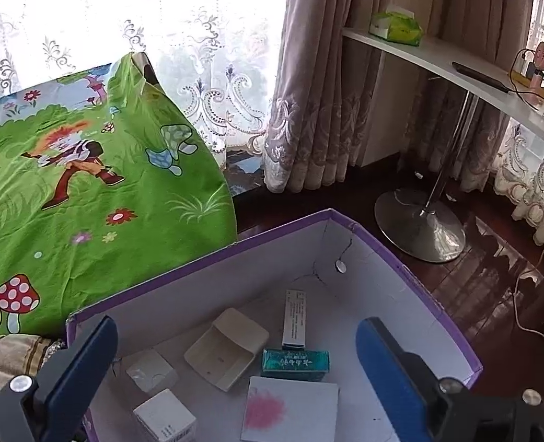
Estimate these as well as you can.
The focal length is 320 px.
Is the camera more than 60 centimeters away from the surface at x=162, y=198? Return a boolean. False
How much distance lies between the surface at x=430, y=120 and the surface at x=187, y=282, point to point? No need to be exact. 147 centimeters.
What distance separates the surface at x=203, y=9 from the camera? No need to be exact. 74 centimeters.
Which one is less deep in the scene, the surface at x=490, y=372 or the surface at x=169, y=260? The surface at x=169, y=260.
Is the distance from the camera to the surface at x=430, y=120 greater than the distance to the surface at x=241, y=128? Return a boolean. True
Tell me the distance between the surface at x=241, y=128 and the surface at x=162, y=198. No need to be exact. 84 centimeters.
